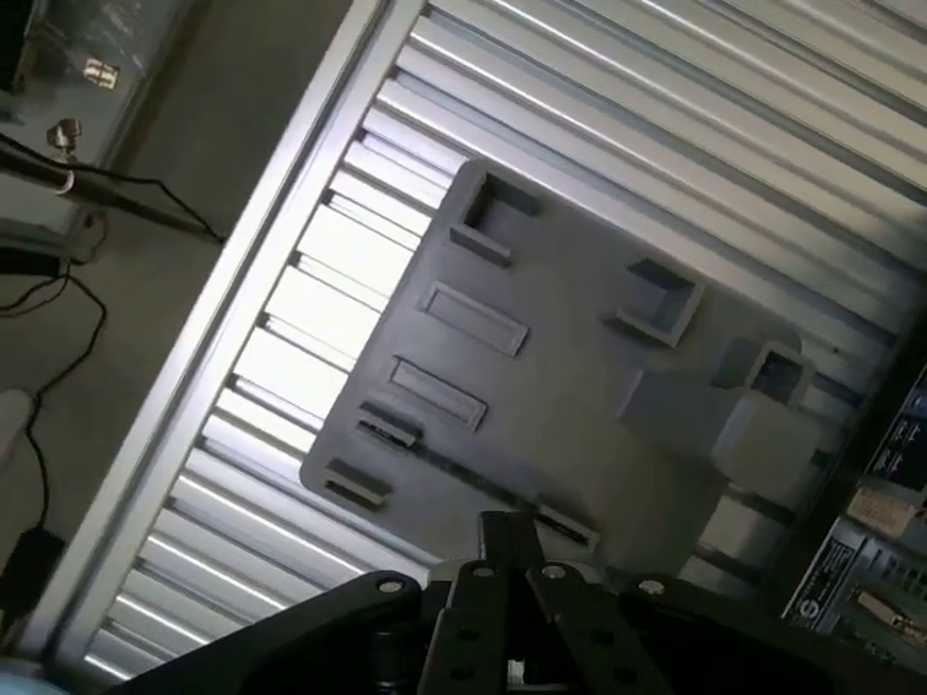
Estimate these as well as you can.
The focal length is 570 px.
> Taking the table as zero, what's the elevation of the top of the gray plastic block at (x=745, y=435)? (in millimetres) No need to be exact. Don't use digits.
One hundred forty-seven millimetres.
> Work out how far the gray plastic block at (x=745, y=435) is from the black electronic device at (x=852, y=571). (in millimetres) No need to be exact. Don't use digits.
One hundred ninety-one millimetres.
